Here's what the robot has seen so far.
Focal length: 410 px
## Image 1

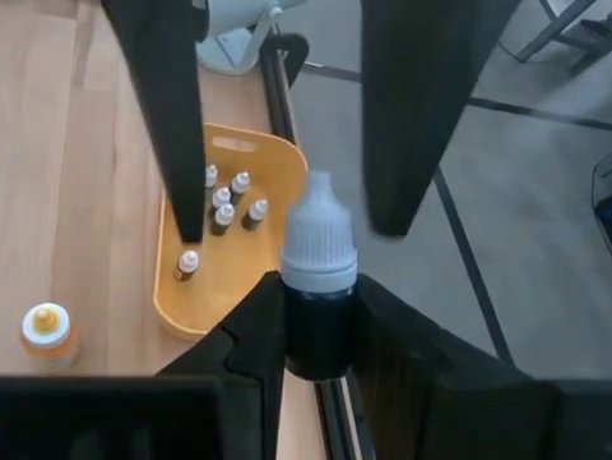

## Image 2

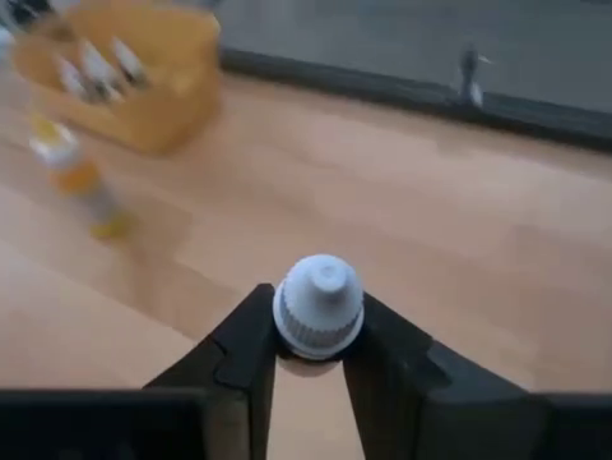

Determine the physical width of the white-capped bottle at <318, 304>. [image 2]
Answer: It measures about 1.8 cm.
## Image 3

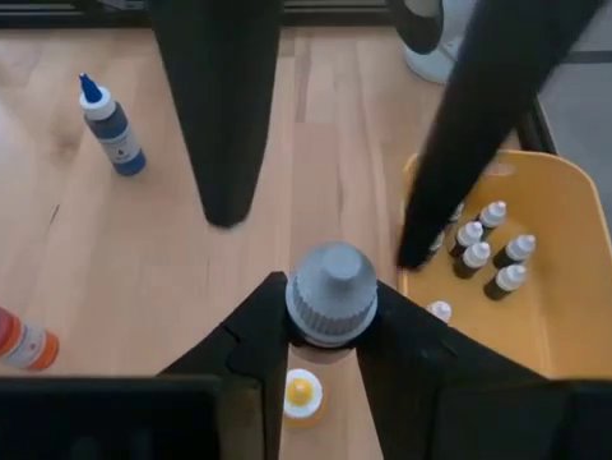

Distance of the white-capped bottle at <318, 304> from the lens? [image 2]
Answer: I'd say 7.6 cm.
